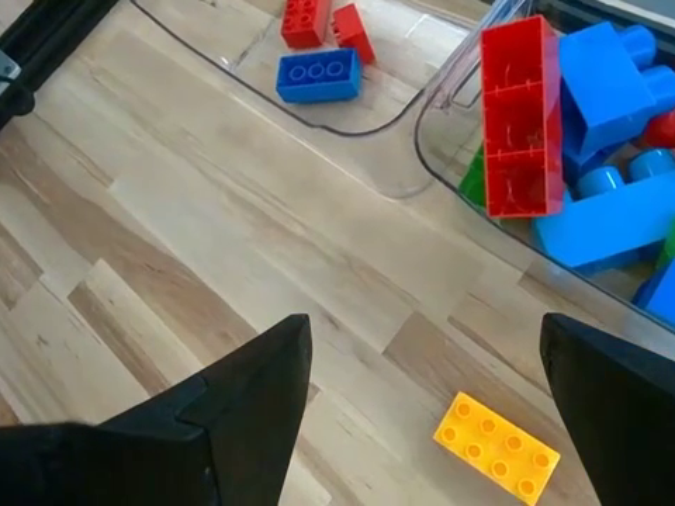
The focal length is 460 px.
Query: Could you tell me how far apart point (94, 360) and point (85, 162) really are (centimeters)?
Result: My estimate is 19.3 centimetres.
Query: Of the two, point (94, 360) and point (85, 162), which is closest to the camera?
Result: I'd say point (94, 360).
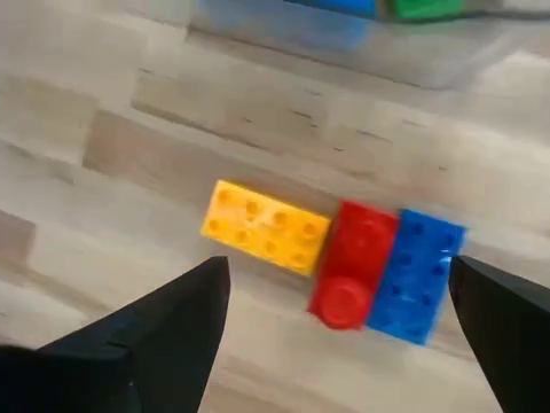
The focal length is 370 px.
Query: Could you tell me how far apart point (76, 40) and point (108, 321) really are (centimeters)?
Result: My estimate is 23.3 centimetres.
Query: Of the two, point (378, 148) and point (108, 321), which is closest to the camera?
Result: I'd say point (108, 321).
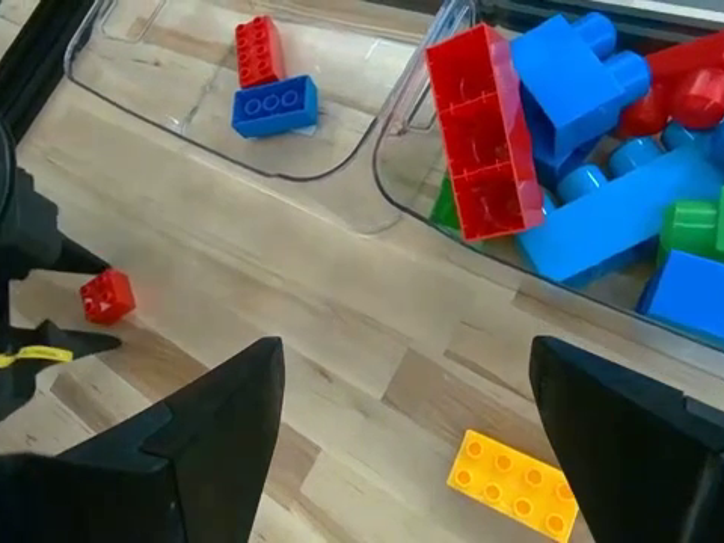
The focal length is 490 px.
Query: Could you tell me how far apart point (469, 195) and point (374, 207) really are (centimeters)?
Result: My estimate is 12.1 centimetres.
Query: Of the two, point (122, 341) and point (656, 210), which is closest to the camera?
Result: I'd say point (656, 210).
